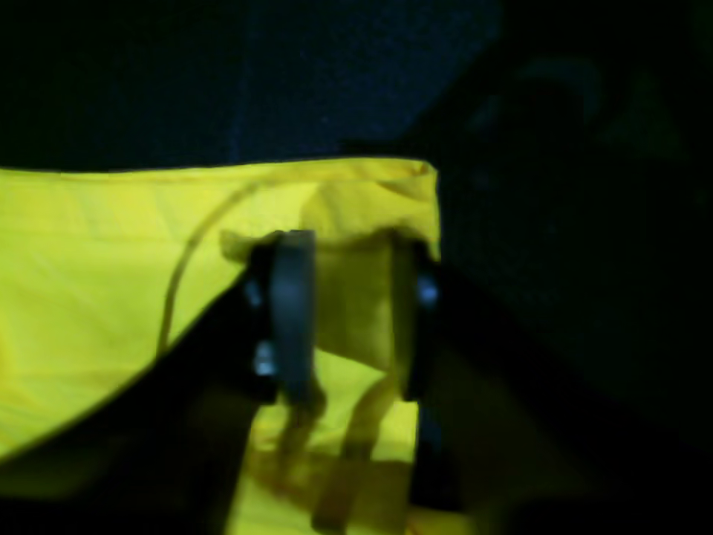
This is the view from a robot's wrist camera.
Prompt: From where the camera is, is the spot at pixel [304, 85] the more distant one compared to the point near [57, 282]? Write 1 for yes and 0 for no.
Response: 0

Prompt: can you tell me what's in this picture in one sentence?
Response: a dark two-fingered gripper is held over a piece of yellow fabric lying on a dark surface.

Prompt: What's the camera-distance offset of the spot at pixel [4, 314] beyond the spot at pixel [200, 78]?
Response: Approximately 2.3 centimeters

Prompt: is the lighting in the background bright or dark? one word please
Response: dark

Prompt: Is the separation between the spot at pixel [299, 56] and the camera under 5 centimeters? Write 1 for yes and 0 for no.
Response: 0

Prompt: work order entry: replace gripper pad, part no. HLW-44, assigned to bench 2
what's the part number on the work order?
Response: HLW-44

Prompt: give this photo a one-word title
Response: gripper

